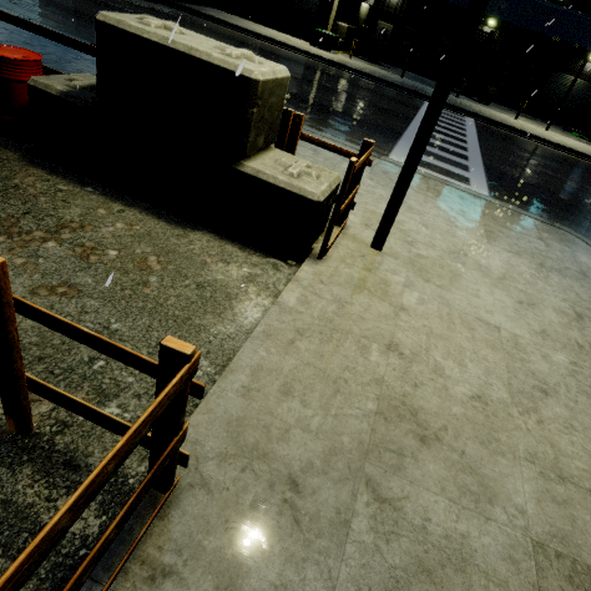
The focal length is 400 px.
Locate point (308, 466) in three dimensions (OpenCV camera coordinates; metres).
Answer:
(0.11, 1.16, 2.85)

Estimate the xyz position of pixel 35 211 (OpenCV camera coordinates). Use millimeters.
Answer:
(-2817, -945, 4562)

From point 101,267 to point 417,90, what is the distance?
2310 cm

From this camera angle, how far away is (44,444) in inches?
108

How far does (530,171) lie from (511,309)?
37.4ft

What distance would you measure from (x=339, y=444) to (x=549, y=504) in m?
1.68

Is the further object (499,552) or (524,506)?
(524,506)

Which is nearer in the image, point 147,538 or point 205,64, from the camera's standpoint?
point 147,538

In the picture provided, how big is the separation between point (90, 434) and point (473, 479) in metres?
2.75

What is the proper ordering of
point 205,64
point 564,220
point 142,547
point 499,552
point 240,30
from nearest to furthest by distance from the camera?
point 142,547, point 499,552, point 205,64, point 564,220, point 240,30

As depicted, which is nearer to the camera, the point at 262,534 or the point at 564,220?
the point at 262,534

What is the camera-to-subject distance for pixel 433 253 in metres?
5.85

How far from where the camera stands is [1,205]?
451 centimetres

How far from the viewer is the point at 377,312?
438 centimetres

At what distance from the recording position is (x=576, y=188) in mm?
13450

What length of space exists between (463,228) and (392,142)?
5.82 m

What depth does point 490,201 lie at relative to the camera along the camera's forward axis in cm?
860

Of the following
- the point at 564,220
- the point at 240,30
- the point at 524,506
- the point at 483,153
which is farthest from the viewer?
the point at 240,30

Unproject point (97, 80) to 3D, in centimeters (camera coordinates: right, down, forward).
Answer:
(-226, -249, 461)

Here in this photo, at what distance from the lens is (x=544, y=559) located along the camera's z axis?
2715mm

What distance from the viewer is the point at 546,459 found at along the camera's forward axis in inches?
132

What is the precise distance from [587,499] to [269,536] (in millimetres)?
2574

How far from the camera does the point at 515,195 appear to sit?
10.6 metres
